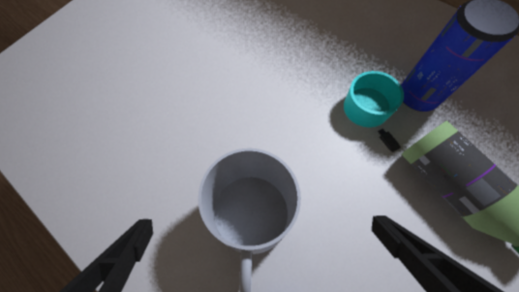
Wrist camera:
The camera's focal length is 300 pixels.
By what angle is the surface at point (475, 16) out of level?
0°
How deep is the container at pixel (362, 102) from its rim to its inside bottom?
3.0 cm
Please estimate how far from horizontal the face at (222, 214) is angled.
0°
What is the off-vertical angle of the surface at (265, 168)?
1°
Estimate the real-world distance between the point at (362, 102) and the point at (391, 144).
6.5 cm
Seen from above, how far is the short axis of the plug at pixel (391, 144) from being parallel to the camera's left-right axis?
30°
